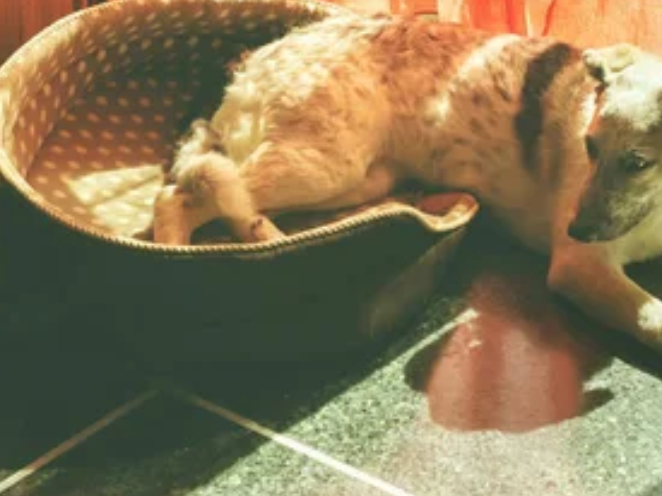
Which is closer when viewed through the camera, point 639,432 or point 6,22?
point 639,432

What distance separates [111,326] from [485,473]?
2.09 ft

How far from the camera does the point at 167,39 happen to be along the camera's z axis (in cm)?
371

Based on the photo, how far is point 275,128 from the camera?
11.2 ft

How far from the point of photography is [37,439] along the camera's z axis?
3.04 metres

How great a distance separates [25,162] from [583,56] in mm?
971

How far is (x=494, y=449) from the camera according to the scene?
3.02 metres

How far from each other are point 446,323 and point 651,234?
0.38 meters

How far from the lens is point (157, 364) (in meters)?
3.18

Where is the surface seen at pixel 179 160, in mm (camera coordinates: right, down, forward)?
(-263, -152, 3524)

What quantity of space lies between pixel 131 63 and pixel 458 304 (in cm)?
79

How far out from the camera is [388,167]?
3537 millimetres

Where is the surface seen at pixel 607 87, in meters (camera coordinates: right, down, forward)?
(0.45, -0.26, 3.31)

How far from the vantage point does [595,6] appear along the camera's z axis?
12.1ft

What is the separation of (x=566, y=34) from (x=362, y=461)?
3.60ft

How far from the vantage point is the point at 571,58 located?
350 centimetres

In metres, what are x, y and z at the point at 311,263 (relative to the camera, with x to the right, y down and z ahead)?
(-0.03, 0.02, 3.07)

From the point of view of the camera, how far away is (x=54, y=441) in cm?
304

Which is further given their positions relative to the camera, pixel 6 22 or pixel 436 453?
pixel 6 22

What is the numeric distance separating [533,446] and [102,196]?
932mm

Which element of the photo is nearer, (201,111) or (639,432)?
(639,432)
